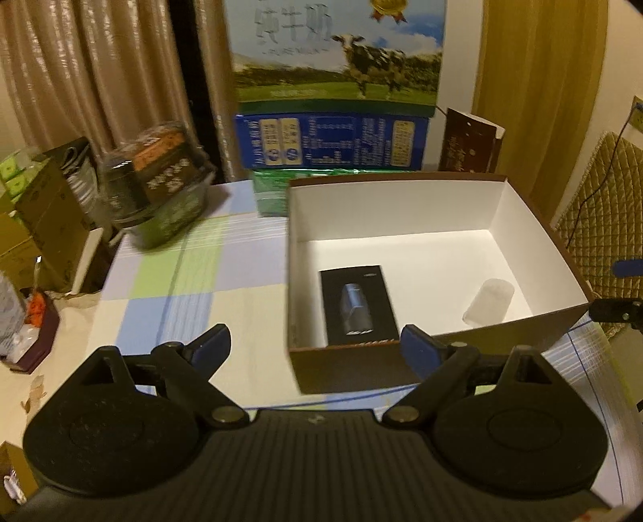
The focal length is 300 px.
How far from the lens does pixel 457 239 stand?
468 millimetres

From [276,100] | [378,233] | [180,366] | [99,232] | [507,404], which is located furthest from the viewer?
[99,232]

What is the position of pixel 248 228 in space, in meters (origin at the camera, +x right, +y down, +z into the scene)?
(-0.118, -0.050, 0.511)

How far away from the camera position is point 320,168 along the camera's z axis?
0.453m

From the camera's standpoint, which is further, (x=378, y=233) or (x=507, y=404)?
(x=378, y=233)

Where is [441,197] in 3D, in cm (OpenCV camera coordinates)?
(19.0, -9.1, 42.4)

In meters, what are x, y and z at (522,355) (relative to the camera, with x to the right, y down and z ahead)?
(0.067, 0.032, 0.078)

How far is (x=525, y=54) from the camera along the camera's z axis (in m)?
0.437

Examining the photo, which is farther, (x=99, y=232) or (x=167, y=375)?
(x=99, y=232)

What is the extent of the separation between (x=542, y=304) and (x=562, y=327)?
0.081m

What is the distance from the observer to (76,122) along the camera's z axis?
40.46 inches

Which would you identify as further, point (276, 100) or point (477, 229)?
point (477, 229)

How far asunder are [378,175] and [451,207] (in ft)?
0.450

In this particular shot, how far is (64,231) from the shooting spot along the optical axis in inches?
34.06

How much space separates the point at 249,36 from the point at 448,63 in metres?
0.411

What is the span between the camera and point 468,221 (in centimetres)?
46.3

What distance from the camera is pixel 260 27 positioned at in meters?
0.290

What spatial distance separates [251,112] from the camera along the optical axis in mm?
387

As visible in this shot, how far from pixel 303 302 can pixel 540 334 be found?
29.9 centimetres

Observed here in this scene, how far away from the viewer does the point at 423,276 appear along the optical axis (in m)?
0.424

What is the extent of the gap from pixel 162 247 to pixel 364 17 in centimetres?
48.0

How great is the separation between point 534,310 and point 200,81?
4.772 ft

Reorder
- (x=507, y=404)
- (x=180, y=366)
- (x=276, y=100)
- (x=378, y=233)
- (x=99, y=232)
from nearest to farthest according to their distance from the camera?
(x=507, y=404) < (x=180, y=366) < (x=276, y=100) < (x=378, y=233) < (x=99, y=232)
